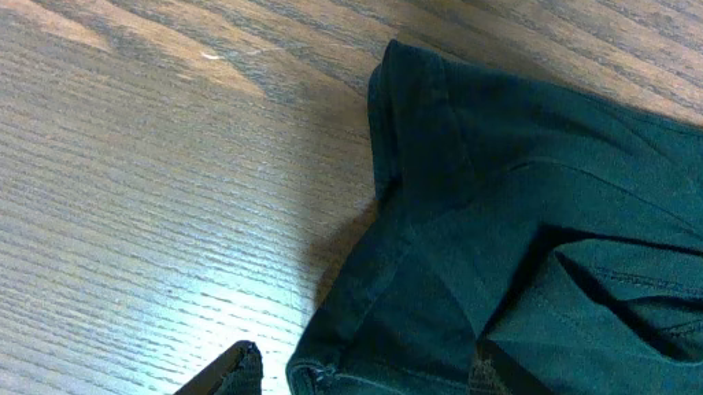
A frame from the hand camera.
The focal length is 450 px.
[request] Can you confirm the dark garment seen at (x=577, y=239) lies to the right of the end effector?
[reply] yes
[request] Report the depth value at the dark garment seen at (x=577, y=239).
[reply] 170 mm
